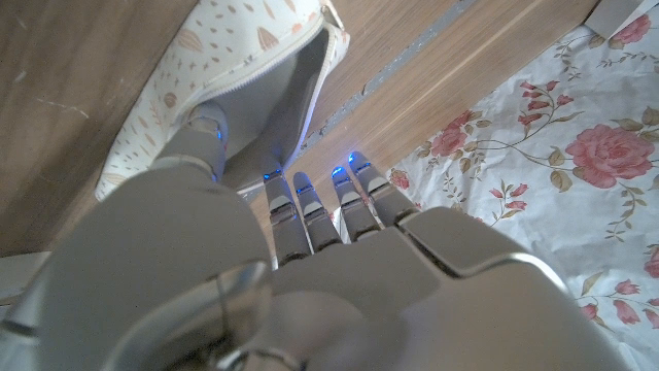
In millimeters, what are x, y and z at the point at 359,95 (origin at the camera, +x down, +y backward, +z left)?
(-90, -238, -37)

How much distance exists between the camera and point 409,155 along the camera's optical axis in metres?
0.463

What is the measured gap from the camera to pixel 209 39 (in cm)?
10.8

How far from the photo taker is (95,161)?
15.4 centimetres

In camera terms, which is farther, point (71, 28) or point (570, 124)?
point (570, 124)

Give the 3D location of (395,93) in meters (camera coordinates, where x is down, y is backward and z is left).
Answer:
(-0.104, -0.267, -0.083)

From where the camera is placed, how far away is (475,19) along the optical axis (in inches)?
9.19

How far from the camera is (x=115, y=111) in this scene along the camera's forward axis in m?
0.137

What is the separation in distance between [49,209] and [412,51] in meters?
0.319

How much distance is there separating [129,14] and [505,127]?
483 millimetres

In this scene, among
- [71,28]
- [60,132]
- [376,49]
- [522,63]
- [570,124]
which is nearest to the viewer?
[71,28]

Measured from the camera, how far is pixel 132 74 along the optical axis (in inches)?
4.98

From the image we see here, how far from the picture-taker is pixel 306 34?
108mm

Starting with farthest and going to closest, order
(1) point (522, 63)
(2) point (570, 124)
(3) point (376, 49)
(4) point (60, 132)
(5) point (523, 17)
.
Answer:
(1) point (522, 63) > (2) point (570, 124) > (5) point (523, 17) > (3) point (376, 49) > (4) point (60, 132)

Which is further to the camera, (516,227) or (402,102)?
(516,227)

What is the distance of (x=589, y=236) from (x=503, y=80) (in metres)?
0.256

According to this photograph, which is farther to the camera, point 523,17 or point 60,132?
point 523,17

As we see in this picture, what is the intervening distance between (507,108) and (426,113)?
163mm

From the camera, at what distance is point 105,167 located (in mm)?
154

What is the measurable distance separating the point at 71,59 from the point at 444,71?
32.8 cm

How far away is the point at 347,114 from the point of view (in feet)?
0.837

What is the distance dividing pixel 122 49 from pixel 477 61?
1.202 ft

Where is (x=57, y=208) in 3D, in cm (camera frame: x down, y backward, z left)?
(1.2, -16.7, 19.4)
